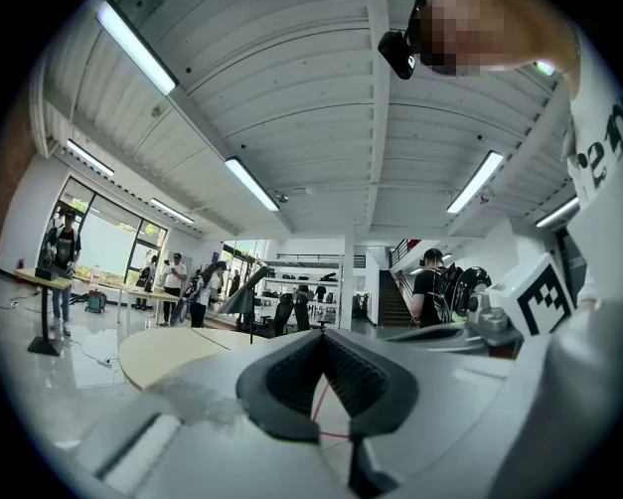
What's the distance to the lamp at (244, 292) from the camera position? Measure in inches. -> Roughly 23.0in from the viewpoint.
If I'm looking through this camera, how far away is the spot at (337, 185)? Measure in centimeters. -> That's 197.4cm.
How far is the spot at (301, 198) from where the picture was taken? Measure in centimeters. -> The depth is 236.3cm.
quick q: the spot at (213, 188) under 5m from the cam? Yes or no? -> Yes.
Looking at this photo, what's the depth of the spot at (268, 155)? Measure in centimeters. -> Approximately 159.2cm.
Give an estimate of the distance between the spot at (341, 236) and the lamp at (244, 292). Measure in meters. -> About 2.678m, straight-line.
